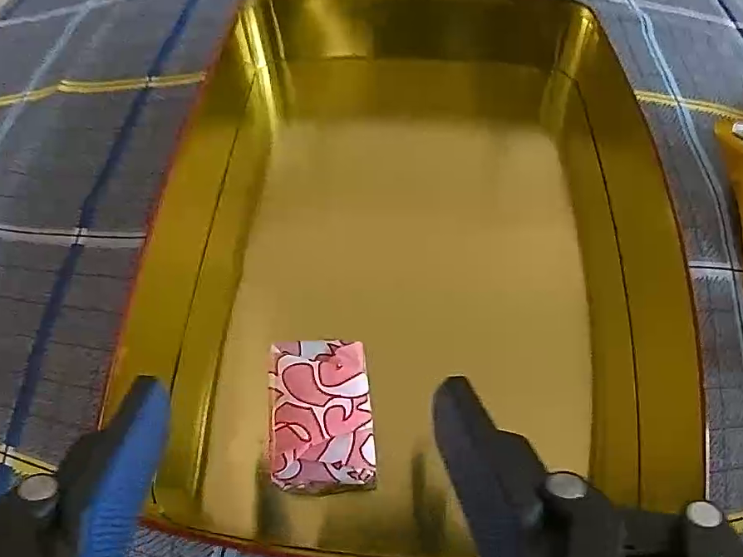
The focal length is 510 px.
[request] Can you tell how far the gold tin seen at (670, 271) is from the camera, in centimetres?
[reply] 13.8 centimetres
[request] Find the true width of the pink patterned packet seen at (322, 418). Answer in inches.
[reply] 1.2 inches
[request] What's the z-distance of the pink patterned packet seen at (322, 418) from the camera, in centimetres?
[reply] 14.8 centimetres
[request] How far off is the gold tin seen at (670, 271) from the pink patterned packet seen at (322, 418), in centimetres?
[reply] 12.4 centimetres
